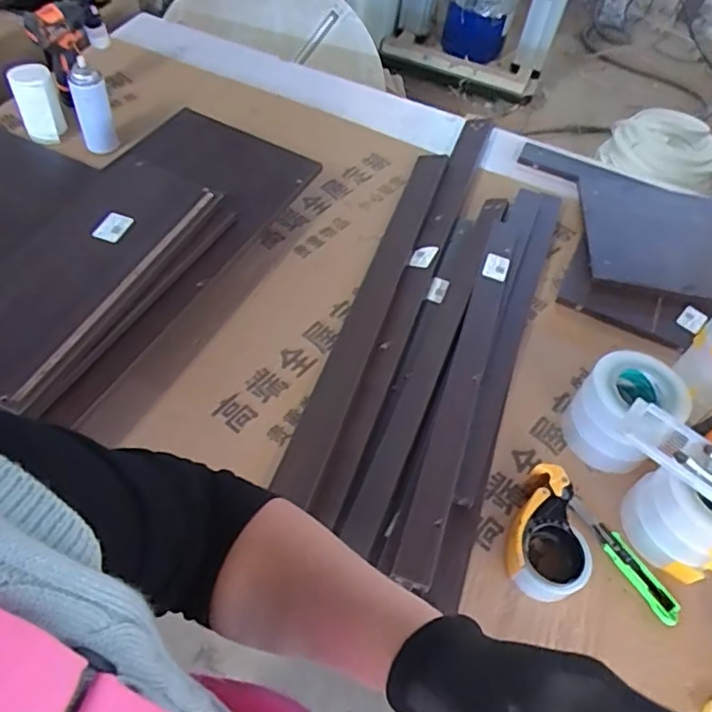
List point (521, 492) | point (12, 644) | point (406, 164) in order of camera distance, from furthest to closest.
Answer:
point (406, 164)
point (521, 492)
point (12, 644)

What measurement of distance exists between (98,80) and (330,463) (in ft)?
2.866

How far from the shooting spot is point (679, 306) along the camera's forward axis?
115.0 cm

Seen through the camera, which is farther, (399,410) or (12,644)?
(399,410)

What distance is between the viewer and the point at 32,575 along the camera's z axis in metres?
0.199

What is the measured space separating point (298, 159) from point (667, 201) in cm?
85.1

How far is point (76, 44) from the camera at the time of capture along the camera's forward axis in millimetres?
1237

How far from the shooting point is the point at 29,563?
199mm

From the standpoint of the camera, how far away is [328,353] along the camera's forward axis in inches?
39.78

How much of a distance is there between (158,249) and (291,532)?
0.703 meters

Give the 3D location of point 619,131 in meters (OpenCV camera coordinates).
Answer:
(1.075, -0.917, 2.437)

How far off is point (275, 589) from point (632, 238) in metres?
1.153

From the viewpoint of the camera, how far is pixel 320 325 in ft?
3.392

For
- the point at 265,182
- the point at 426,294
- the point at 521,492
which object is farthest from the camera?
the point at 265,182

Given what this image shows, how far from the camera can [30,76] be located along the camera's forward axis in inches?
45.62

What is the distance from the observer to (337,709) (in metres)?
1.184

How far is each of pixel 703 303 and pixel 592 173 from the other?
0.420 metres

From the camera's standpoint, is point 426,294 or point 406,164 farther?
point 406,164

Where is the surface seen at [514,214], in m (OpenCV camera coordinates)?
(0.325, -0.289, 1.223)

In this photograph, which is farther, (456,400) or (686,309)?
(686,309)

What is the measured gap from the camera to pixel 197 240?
1.004m

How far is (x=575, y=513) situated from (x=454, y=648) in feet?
2.185

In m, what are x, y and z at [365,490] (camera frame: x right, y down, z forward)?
(0.013, 0.187, 0.830)
